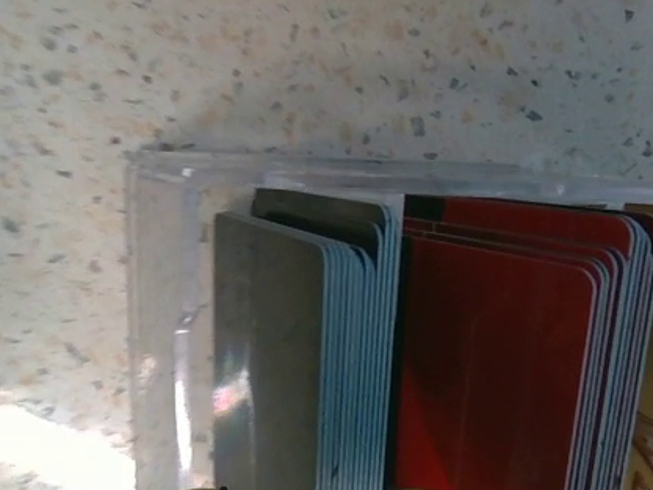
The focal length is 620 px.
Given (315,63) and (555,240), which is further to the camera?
(315,63)

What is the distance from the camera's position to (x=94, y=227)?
14.2cm

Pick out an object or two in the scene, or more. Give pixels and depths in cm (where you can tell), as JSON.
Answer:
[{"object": "credit cards", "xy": [345, 348], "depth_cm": 9.4}, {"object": "clear box", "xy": [154, 301]}]

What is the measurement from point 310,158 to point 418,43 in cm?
3.6

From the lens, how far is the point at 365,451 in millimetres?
98

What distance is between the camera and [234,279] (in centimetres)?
12.9

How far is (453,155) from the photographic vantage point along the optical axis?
0.493 feet

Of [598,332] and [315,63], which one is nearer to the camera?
[598,332]

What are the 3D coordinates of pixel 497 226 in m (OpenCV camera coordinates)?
(0.029, -0.003, 0.105)

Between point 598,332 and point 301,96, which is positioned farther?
point 301,96

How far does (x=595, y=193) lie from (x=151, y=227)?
10.9 centimetres

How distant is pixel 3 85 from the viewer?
0.445ft

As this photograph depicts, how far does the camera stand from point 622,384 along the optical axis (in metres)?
0.090

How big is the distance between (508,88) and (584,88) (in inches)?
0.75

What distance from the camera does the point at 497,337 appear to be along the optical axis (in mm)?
101

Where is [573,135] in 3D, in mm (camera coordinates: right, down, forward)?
(60, -26, 153)

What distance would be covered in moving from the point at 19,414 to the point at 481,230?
11.9 cm

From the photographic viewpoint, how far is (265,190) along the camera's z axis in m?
0.132
